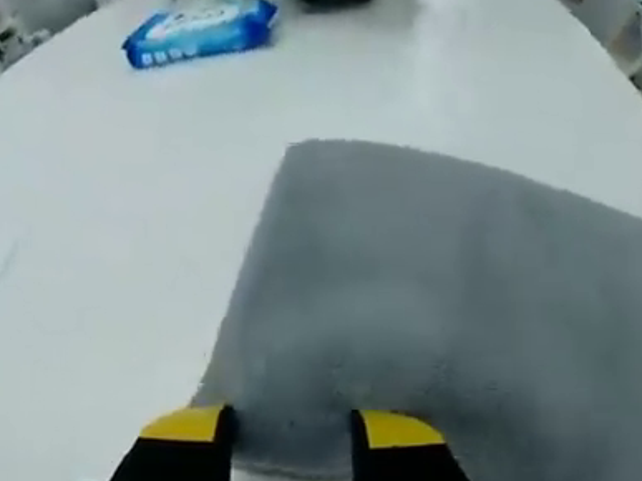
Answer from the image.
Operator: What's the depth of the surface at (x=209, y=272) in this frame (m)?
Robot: 0.170
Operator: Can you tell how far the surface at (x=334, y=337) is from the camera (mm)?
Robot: 132
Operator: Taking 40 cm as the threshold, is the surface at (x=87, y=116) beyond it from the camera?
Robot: nope
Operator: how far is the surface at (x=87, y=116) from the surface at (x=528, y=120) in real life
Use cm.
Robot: 41.3
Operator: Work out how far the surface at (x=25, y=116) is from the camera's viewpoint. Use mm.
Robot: 299
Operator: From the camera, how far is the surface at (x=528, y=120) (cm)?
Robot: 26.5
